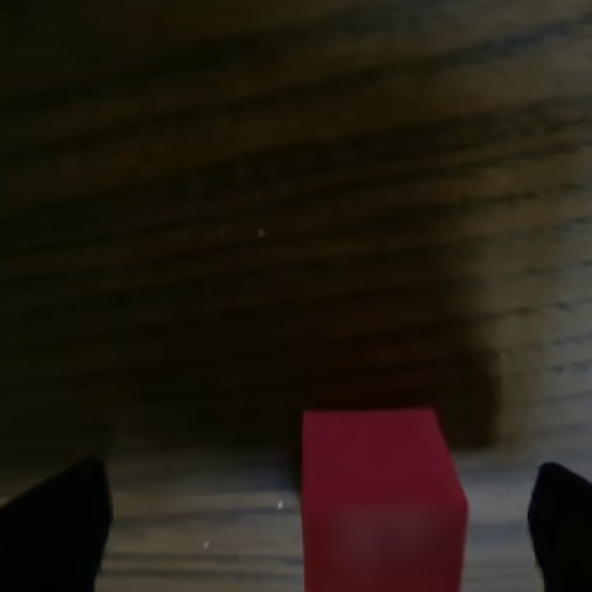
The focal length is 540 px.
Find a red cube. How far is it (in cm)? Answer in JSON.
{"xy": [383, 499], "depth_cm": 8.1}
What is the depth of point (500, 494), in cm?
11.4
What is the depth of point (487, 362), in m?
0.103
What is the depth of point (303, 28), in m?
0.082
